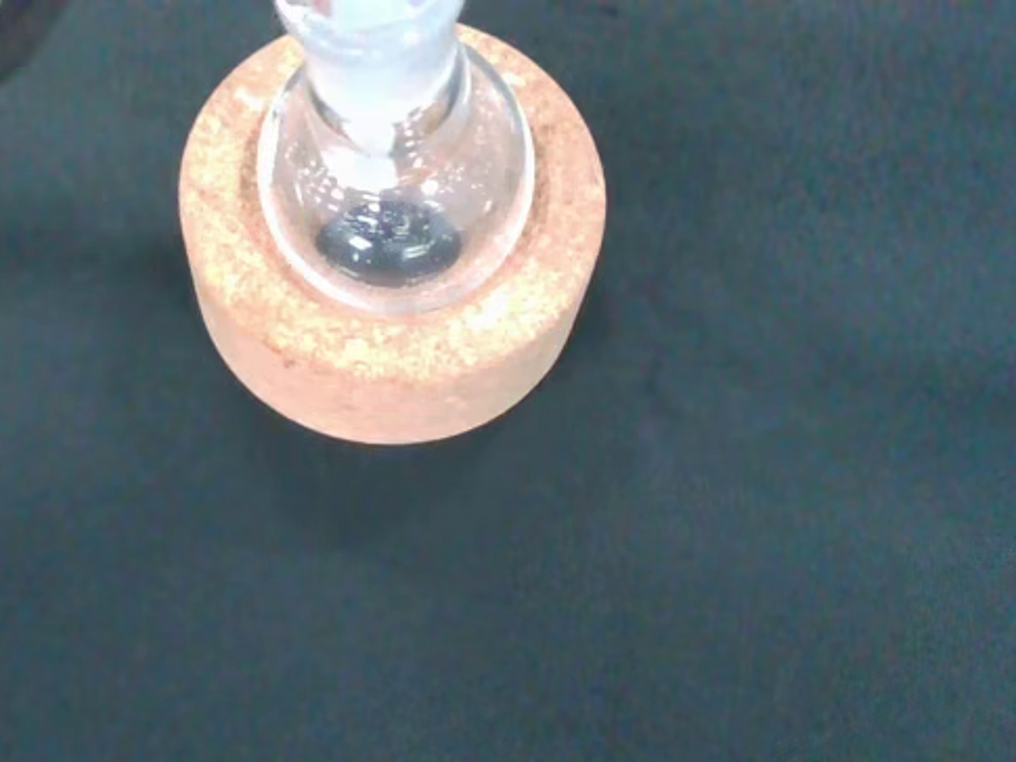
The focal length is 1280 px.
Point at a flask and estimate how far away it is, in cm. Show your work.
Position in the image: (392, 176)
Edge pixels: (258, 158), (533, 158)
Size in pixels = 533 − 258 = 275 px
Physical size ≈ 4.9 cm
Depth = focal length × physical size ÷ size in pixels = 1280 × 4.9 ÷ 275 = 22.8 cm
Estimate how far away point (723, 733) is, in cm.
23.2
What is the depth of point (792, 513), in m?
0.25
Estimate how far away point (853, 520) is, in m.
0.25
